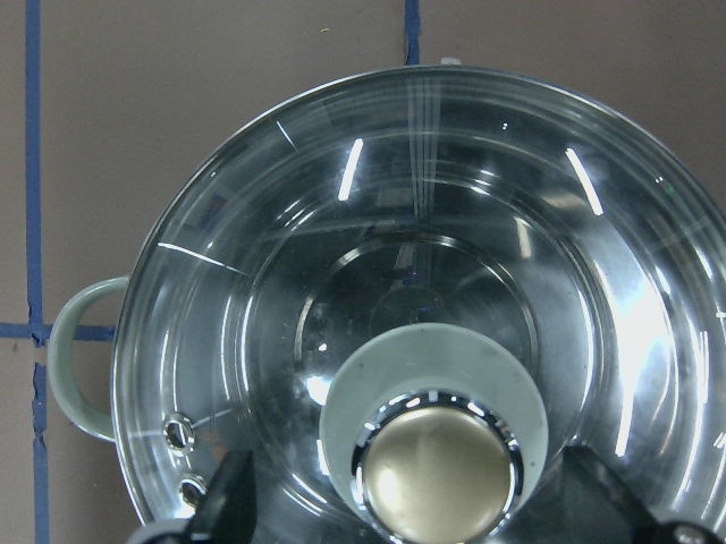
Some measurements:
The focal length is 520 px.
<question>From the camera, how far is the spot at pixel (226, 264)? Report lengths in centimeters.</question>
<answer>23 cm</answer>
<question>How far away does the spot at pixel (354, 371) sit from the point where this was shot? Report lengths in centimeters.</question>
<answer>16 cm</answer>
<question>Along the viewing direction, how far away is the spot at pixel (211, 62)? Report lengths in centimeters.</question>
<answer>33 cm</answer>
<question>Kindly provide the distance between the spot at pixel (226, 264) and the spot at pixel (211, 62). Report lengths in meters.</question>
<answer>0.17 m</answer>
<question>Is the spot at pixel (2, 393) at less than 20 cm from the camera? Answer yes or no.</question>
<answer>no</answer>
